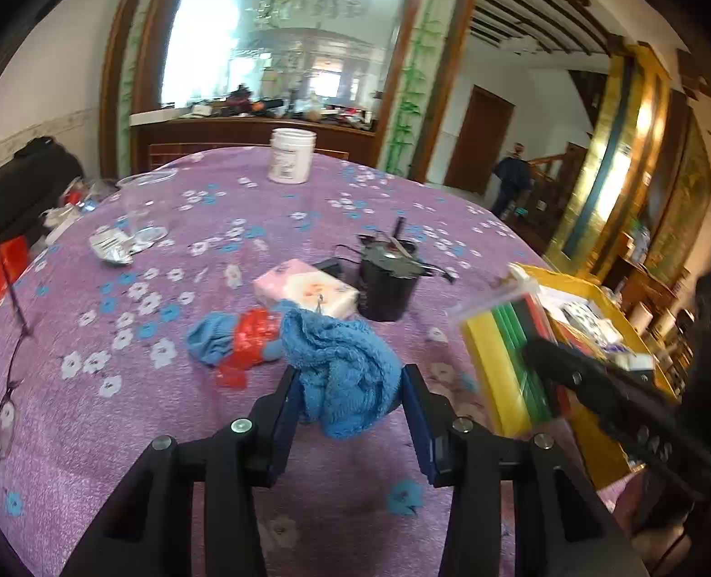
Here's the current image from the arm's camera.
<question>From the camera's point of view, how much farther is pixel (242, 96) than pixel (471, 233) in mm? A rough figure will do. Number only.</question>
<answer>443</answer>
<question>How much more distant than pixel (367, 508) is pixel (397, 173) in mm? A rough figure will do. Number only.</question>
<answer>1278</answer>
<question>Next, the distance between pixel (349, 232) and pixel (471, 233). (Unit: mm) A rough figure will do. Number only.</question>
<answer>289</answer>
<question>Looking at this photo, would you say pixel (533, 226) is nearer to the camera than pixel (349, 232)? Answer yes or no.</question>
<answer>no</answer>
<question>How far does pixel (501, 219) lie from the point of view of this shot in mm? A rough figure will do. Number only.</question>
<answer>3129</answer>
<question>Any idea how far pixel (397, 173) is from pixel (501, 219) in mm? A rough figure will do. Number only.</question>
<answer>2384</answer>
